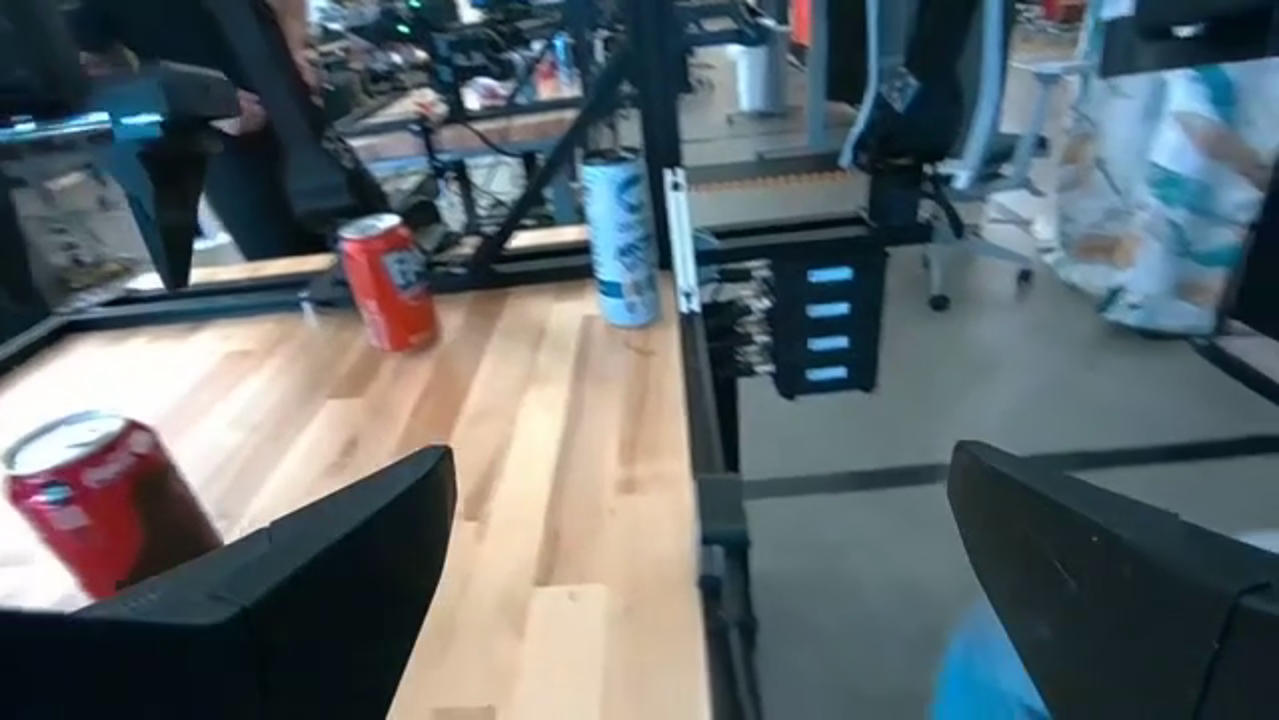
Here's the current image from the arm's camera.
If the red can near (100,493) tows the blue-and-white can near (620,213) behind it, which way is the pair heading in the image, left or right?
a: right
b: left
b
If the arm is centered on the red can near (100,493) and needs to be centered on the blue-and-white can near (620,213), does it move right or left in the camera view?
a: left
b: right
b
